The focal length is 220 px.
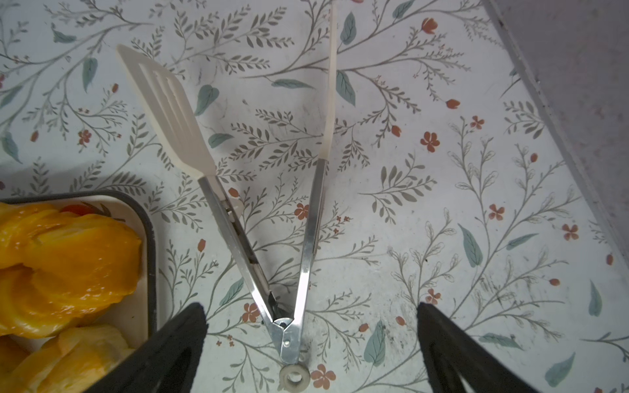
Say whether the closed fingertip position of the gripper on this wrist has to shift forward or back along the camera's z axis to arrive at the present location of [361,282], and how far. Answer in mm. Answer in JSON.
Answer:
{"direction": "forward", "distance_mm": 92}

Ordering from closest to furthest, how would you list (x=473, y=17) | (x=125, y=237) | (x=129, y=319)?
1. (x=125, y=237)
2. (x=129, y=319)
3. (x=473, y=17)

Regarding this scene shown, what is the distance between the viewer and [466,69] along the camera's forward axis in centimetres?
20.4

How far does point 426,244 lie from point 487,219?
5.7 cm

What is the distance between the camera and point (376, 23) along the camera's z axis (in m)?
0.211

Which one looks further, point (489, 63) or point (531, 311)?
point (489, 63)

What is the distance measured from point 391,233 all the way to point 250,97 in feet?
0.567

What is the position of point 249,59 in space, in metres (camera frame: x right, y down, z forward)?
(-0.060, -0.119, 0.210)

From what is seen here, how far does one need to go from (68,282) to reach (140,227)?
0.050m

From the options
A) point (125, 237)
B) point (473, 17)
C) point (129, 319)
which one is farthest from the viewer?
point (473, 17)

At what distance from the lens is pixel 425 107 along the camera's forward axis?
0.659ft

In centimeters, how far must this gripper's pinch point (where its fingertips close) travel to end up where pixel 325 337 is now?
10.9

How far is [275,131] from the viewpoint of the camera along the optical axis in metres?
0.202

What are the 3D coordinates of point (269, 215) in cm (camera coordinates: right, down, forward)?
(-3.8, 1.9, 19.5)

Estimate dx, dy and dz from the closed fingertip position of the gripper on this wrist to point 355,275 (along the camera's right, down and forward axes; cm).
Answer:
(3.6, 1.6, 9.3)

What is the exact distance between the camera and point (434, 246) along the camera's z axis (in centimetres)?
18.9

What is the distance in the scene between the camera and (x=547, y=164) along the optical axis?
0.634 ft

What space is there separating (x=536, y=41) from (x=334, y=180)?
0.881 feet

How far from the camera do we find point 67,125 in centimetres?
20.7

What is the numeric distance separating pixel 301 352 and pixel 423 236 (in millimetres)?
138

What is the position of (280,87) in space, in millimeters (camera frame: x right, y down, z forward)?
(-29, -92, 206)

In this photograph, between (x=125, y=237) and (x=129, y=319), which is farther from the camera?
(x=129, y=319)

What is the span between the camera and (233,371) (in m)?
0.183

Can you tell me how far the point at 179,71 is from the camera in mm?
211

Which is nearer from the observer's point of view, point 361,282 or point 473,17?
point 361,282

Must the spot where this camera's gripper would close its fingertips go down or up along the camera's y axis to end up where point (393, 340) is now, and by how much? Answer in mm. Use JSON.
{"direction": "down", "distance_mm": 64}

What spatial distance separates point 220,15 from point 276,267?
0.759ft
